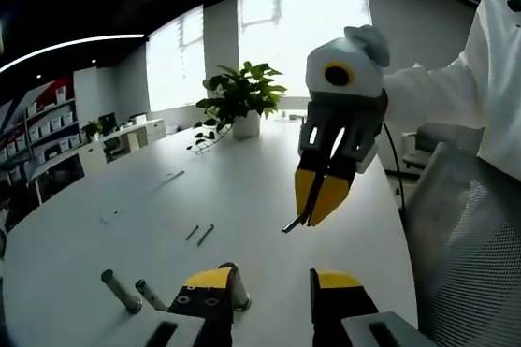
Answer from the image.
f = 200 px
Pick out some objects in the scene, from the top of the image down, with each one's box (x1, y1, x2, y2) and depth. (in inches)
1. green potted plant: [195, 62, 286, 150], 31.4 in
2. white cabinet: [137, 120, 166, 147], 107.4 in
3. gray office chair: [103, 137, 125, 162], 121.7 in
4. metal cylinder: [101, 269, 142, 314], 6.5 in
5. metal cylinder: [135, 279, 168, 311], 5.6 in

